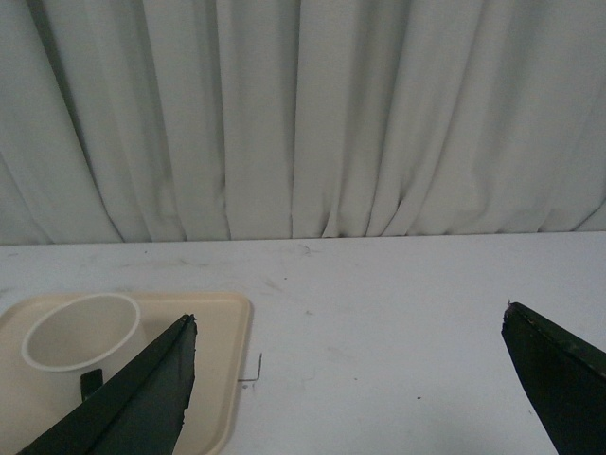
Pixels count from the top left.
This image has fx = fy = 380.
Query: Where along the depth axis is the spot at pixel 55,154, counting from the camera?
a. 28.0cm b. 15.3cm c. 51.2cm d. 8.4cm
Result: c.
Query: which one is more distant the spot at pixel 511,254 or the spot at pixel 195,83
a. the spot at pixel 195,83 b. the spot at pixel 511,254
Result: b.
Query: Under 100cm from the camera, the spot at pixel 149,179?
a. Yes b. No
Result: a.
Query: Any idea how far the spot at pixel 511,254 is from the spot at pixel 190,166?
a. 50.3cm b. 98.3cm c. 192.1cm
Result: a.
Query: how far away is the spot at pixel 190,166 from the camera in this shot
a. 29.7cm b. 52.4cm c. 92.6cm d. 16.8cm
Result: b.
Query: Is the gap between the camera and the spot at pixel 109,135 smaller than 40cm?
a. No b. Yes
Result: a.
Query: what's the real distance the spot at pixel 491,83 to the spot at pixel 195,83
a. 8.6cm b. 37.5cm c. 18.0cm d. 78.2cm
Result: b.
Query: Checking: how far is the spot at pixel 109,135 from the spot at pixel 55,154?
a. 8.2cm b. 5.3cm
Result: a.
